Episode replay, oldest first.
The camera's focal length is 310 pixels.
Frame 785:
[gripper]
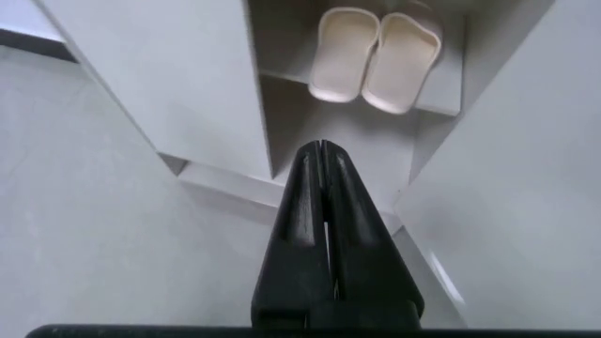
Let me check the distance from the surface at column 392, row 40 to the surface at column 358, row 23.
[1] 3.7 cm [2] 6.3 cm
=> 2
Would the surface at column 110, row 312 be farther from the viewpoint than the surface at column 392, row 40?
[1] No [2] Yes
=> 2
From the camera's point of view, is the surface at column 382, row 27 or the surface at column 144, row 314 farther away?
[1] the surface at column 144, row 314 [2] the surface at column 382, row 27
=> 1
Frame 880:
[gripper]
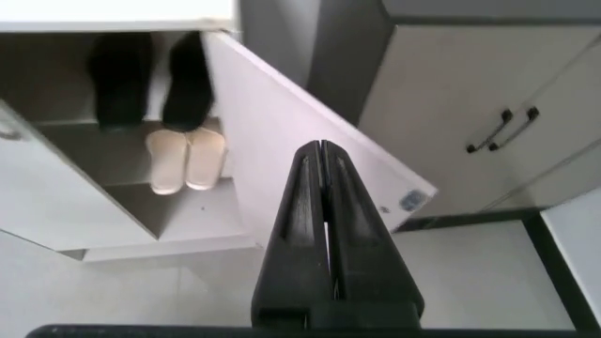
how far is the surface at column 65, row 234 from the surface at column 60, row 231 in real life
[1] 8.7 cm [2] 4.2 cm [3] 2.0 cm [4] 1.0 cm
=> 3
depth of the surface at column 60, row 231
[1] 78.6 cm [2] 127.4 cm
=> 1
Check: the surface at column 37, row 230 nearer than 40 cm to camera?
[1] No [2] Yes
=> 1
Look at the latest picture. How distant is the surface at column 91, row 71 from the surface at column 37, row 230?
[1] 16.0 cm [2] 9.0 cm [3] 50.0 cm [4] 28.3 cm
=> 3
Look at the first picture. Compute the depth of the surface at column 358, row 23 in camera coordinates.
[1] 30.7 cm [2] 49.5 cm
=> 2
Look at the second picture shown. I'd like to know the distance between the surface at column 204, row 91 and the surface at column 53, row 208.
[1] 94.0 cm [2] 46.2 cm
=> 2
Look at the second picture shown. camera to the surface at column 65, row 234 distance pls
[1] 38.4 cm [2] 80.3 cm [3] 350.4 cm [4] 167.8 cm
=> 2
